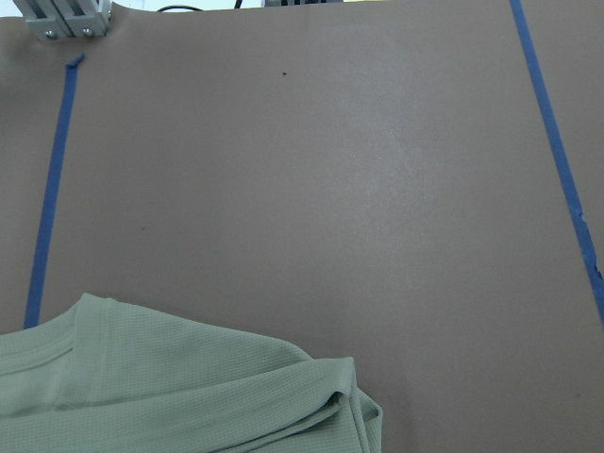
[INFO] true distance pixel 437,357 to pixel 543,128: 8 inches.
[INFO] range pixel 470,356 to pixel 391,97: 8 inches.
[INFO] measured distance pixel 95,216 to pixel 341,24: 11 inches.
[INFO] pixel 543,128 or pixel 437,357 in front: Pixel 437,357.
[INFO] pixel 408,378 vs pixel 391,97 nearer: Pixel 408,378.
